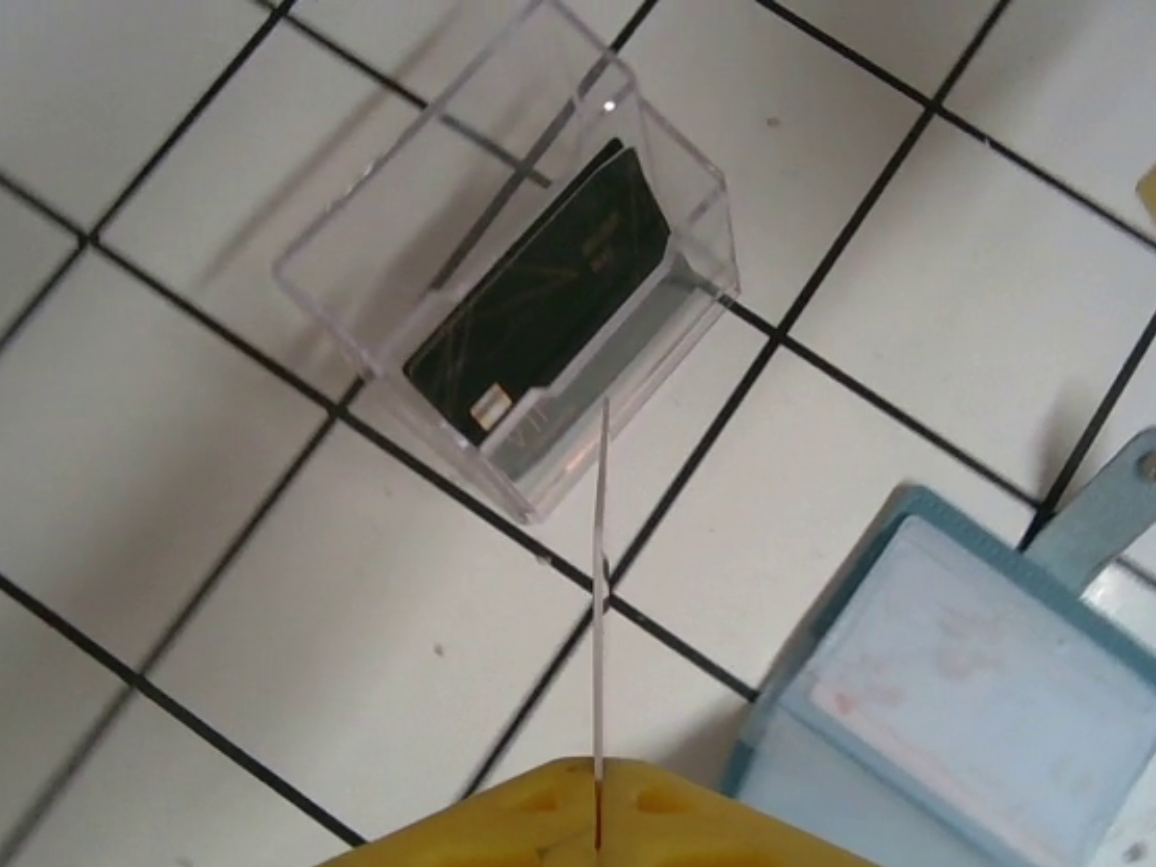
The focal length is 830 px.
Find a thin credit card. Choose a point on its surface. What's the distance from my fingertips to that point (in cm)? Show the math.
Where the fingertips would meet: at (592, 803), depth ≈ 9.4 cm
Thin credit card: at (595, 244), depth ≈ 22.6 cm
Forward = object depth - fingertip depth = 22.6 - 9.4 = 13.2 cm
Right of the fingertips ≈ 0.3 cm
Down from the fingertips ≈ -10.6 cm
Total distance = √(forward² + right² + down²) = √(13.2² + 0.3² + (-10.6)²) = 16.9 cm
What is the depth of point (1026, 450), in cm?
26.0
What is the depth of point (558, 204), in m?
0.215
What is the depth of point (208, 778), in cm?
23.9
